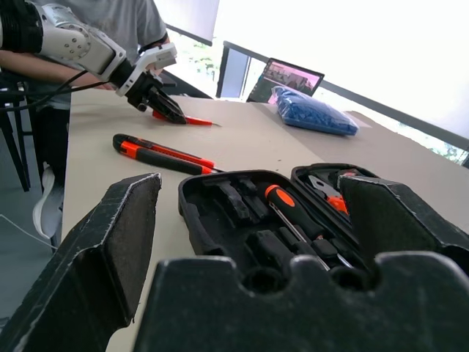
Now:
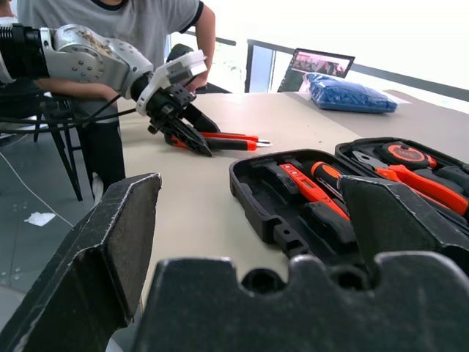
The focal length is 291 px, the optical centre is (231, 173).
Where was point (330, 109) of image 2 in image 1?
[294, 126]
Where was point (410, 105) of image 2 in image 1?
[370, 129]
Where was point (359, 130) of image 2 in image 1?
[319, 151]
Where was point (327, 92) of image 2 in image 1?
[293, 108]
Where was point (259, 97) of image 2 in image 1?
[227, 105]
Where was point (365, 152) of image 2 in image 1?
[320, 177]
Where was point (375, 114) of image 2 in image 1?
[337, 135]
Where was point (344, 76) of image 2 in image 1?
[311, 93]
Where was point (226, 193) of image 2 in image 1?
[173, 212]
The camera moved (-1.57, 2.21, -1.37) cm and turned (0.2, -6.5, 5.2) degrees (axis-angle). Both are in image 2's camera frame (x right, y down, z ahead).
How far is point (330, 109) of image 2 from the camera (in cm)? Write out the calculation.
Match in image 1: (294, 126)
Lens distortion: small
With the camera's turn undone = (294, 126) rotated by (-0.2, 6.5, -5.2) degrees = (325, 118)
Shift in y = 118 − 109 = 9 px, too small to triangulate
Estimated depth ≈ 63.7 cm
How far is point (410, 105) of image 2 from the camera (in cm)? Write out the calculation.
Match in image 1: (370, 129)
Lens distortion: small
With the camera's turn undone = (370, 129) rotated by (-0.2, 6.5, -5.2) degrees = (408, 113)
Shift in y = 113 − 105 = 8 px, too small to triangulate
Estimated depth ≈ 72.2 cm
